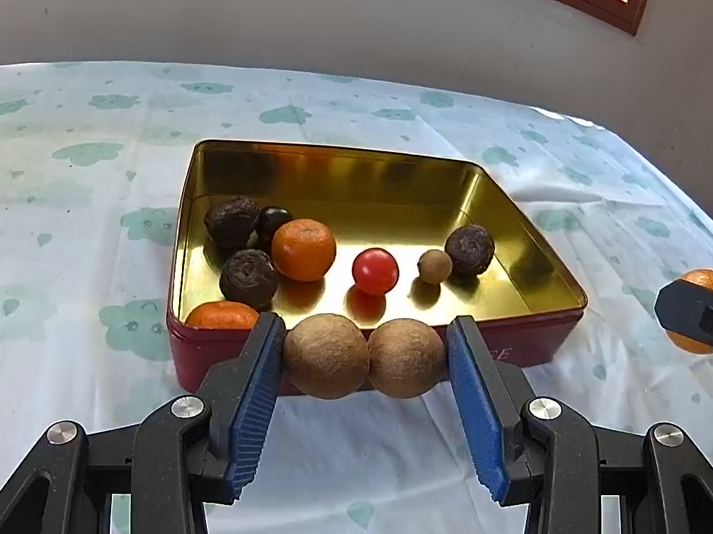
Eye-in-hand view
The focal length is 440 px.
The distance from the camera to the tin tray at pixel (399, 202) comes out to 375 millimeters.
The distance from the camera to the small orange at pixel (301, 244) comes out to 261 millimeters.
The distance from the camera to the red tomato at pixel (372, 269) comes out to 265 millimeters.
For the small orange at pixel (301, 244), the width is 40 millimeters.
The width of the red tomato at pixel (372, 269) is 29 millimeters.
